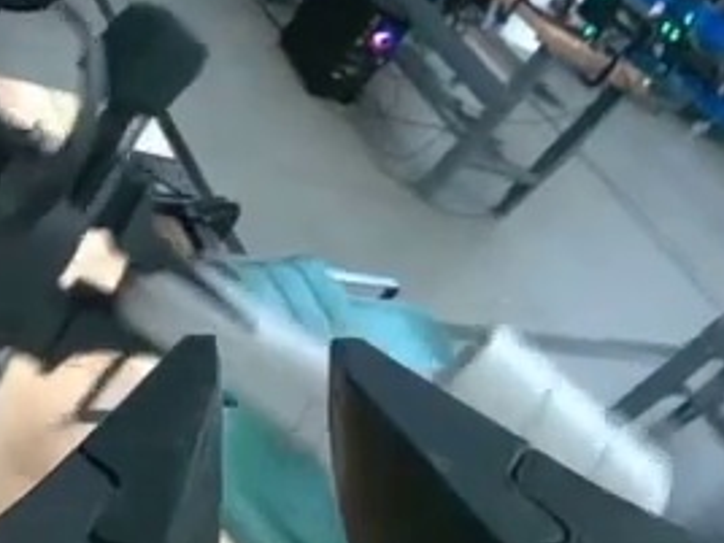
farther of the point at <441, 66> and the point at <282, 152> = point at <441, 66>
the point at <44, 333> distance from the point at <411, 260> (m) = 2.97
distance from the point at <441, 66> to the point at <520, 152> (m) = 0.54
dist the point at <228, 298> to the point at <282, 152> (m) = 2.96
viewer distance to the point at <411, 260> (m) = 3.26
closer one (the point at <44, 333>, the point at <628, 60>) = point at <44, 333>
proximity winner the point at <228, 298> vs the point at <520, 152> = point at <228, 298>
